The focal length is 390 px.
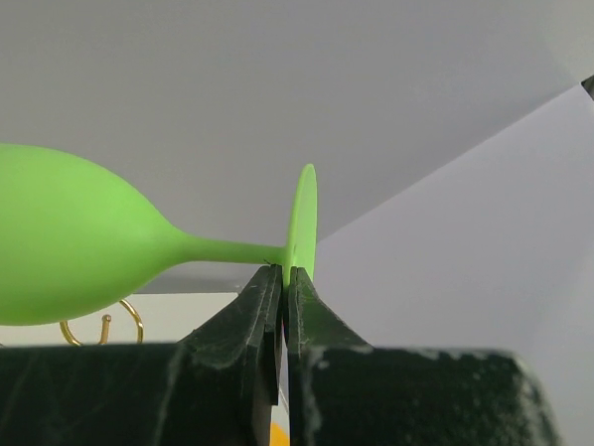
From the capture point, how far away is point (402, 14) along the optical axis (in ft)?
1.450

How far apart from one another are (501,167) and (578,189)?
0.519ft

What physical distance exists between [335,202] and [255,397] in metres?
0.792

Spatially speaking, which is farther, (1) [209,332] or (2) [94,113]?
(2) [94,113]

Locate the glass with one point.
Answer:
(60, 246)

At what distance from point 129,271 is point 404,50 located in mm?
469

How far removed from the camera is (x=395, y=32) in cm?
46.3

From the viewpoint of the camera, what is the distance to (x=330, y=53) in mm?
449

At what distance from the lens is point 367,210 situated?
0.977m

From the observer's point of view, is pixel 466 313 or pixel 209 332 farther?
pixel 466 313

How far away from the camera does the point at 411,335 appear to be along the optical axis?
2.974 feet

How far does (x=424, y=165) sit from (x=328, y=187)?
0.258 meters

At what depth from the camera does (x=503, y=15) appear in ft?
1.692

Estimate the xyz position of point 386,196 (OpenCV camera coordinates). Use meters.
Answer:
(0.219, -0.065, 0.948)

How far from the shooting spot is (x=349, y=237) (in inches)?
39.62

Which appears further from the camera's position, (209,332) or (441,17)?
(441,17)

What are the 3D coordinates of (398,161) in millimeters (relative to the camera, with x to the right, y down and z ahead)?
(209, -126, 796)

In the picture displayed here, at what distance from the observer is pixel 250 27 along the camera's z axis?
37.3cm
